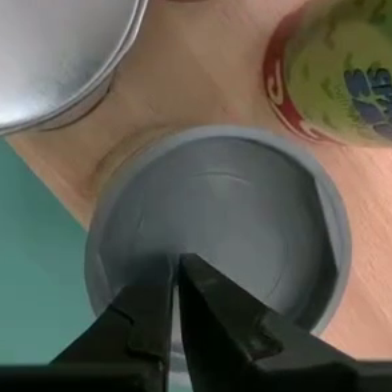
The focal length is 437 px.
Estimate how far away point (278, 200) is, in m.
0.121
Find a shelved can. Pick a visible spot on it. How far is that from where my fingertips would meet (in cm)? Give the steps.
Where the fingertips would meet: pixel (184, 277), depth: about 10.9 cm
Shelved can: pixel (217, 237), depth: about 12.1 cm
Ahead = object depth - fingertip depth = 12.1 - 10.9 = 1.2 cm
Right of the fingertips: about 1.1 cm
Down from the fingertips: about -0.9 cm
Distance = sqrt(ahead^2 + right^2 + down^2) = sqrt(1.2^2 + 1.1^2 + (-0.9)^2) = 1.9 cm
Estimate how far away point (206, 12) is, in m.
0.176
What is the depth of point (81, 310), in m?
0.235
